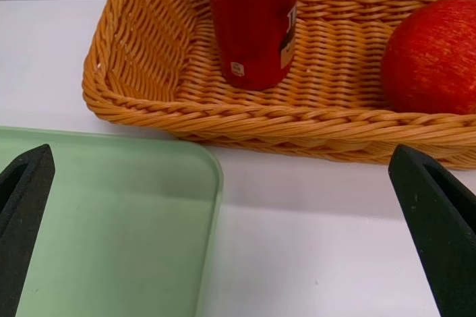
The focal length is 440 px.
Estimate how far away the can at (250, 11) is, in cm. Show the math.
Physical size ≈ 5.7 cm
Edge pixels: (211, 11), (296, 11)
Apparent size = 296 - 211 = 85 px
Distance from the camera = focal length · physical size / apparent size = 440 · 5.7 / 85 = 29.5 cm
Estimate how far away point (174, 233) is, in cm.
30.3
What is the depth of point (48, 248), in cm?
31.4
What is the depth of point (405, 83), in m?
0.264
